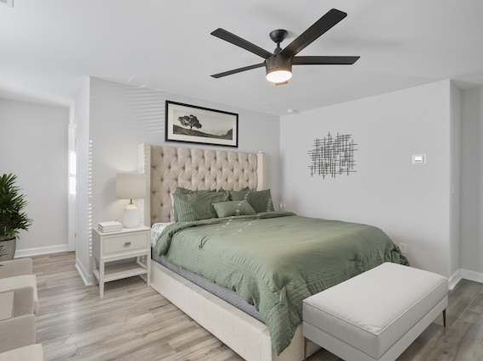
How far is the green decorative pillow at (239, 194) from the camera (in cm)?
384.8
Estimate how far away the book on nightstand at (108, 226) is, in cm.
291.0
